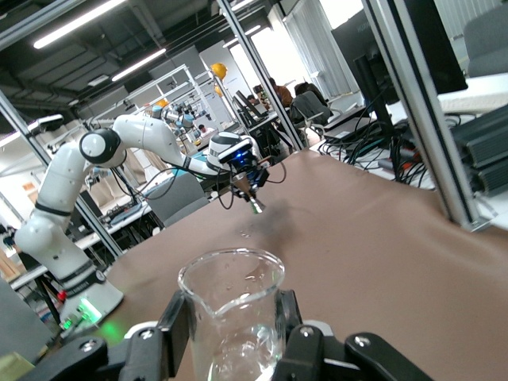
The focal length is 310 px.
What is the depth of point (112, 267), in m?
1.534
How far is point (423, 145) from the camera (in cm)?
51.9
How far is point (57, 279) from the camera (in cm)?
97.5
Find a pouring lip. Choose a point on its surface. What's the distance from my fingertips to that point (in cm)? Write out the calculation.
Where the fingertips would meet: pixel (235, 303), depth ≈ 16.4 cm
Pouring lip: pixel (259, 253), depth ≈ 17.5 cm
Ahead = object depth − fingertip depth = 17.5 − 16.4 = 1.1 cm
Right of the fingertips ≈ 1.3 cm
Down from the fingertips ≈ -2.4 cm
Distance = √(ahead² + right² + down²) = √(1.1² + 1.3² + (-2.4)²) = 2.9 cm
